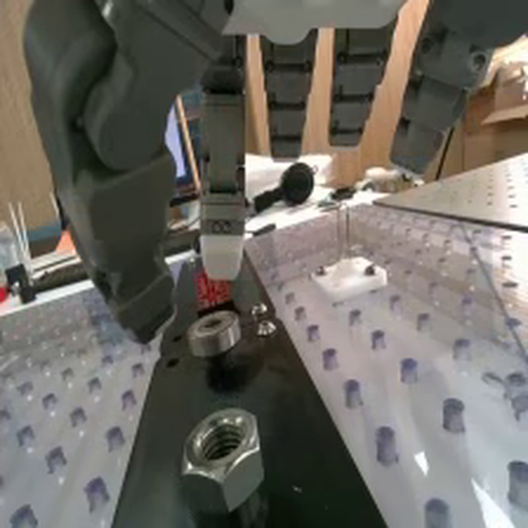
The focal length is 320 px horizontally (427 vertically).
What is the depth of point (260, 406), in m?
0.12
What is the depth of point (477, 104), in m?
2.71
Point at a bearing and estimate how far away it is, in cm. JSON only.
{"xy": [215, 345], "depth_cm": 13.7}
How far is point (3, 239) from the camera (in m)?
0.99
